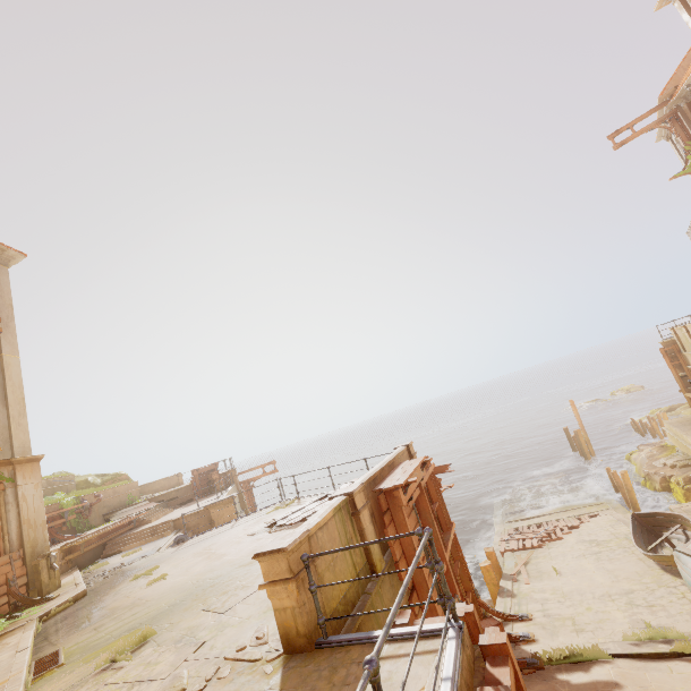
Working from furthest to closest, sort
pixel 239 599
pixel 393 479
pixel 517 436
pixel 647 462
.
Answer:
pixel 517 436 > pixel 647 462 > pixel 393 479 > pixel 239 599

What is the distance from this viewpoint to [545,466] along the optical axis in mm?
36995

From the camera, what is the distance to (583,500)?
2344 centimetres

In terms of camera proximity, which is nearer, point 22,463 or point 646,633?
point 646,633

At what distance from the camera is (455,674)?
3227 millimetres

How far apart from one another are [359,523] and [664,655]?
7.09m

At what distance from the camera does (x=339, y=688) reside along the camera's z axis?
11.6 ft

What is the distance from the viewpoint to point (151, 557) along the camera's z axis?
43.3ft

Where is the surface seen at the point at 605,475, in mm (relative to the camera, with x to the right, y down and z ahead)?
(20806, 10349, 29258)

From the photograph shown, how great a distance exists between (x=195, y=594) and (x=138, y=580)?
13.7 feet

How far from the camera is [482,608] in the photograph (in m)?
10.9

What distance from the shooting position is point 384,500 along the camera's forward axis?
300 inches

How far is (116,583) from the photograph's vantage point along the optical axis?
10911 mm

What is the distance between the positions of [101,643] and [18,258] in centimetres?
1533

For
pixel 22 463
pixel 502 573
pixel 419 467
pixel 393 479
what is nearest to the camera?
pixel 393 479

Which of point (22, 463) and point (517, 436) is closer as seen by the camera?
point (22, 463)

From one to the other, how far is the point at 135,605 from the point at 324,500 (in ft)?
20.2

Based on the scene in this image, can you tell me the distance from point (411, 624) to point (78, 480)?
105 feet

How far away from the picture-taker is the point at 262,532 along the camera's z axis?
1139cm

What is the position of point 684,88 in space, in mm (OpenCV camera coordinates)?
(17869, -13537, 19206)

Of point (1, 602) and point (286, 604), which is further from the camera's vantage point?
point (1, 602)

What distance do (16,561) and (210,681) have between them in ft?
37.7

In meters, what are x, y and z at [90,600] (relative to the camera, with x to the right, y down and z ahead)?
(-7.01, 7.00, 9.92)
